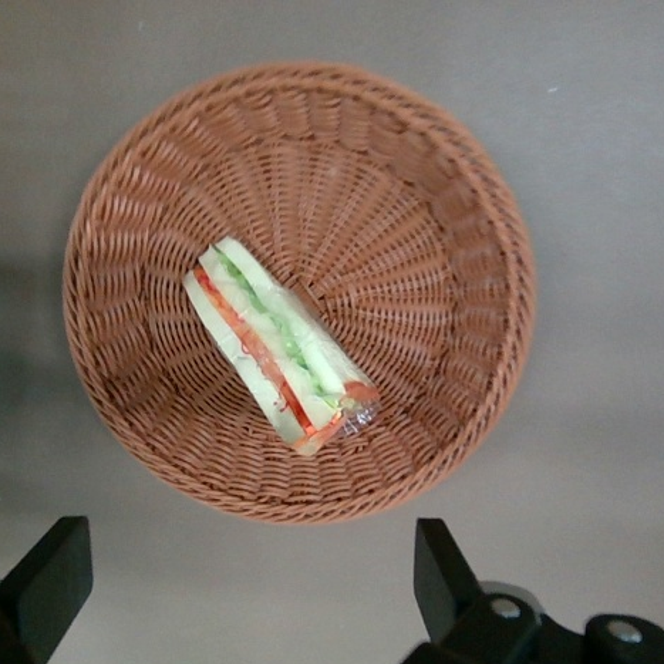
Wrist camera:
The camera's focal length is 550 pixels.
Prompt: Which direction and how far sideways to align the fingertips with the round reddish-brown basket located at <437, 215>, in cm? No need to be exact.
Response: 10 cm right, roughly.

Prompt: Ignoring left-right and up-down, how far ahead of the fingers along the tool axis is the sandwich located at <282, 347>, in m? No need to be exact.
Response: That'd be 0.15 m.

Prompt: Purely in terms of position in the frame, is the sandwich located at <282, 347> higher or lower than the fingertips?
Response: The sandwich located at <282, 347> is higher in the frame.

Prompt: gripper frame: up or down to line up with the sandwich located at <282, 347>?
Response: The gripper should go up.

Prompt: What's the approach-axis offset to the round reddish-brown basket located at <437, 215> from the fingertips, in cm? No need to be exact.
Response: The round reddish-brown basket located at <437, 215>: 21 cm.

